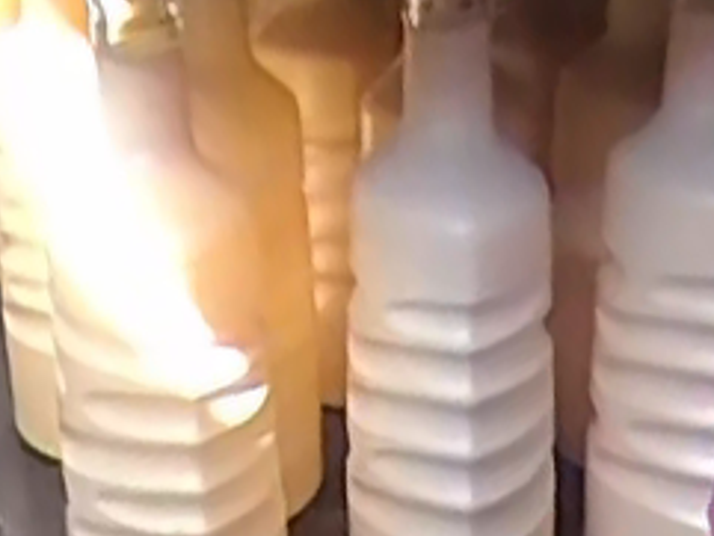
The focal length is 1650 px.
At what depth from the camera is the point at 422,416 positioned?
0.54 metres

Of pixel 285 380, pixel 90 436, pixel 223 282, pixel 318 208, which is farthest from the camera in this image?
pixel 318 208

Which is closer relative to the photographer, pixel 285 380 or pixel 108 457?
pixel 108 457

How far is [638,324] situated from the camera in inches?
21.90

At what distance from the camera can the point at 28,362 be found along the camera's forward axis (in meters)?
0.75

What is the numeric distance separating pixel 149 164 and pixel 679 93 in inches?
6.86

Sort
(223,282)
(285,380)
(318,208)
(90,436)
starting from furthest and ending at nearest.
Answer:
(318,208) → (285,380) → (90,436) → (223,282)

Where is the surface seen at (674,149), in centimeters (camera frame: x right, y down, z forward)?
(10.6, -4.0, 54.7)

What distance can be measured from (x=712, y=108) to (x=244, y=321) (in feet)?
0.56

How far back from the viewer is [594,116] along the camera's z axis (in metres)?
0.65

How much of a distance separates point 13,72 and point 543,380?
28.7 cm

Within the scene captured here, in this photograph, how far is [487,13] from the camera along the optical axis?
531mm

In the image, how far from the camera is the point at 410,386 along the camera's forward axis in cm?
53.7

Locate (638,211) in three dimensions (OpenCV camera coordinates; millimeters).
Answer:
(95, -19, 554)

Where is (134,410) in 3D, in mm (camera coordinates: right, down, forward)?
(-69, 44, 513)

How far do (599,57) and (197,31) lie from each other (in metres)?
0.19

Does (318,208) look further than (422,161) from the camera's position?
Yes

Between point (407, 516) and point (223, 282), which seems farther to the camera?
point (407, 516)

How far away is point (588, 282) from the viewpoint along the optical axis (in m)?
0.63

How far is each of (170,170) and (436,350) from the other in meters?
0.10

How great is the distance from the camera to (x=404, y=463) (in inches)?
21.53

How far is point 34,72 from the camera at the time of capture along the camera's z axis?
0.72m

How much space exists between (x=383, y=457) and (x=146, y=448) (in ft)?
0.27
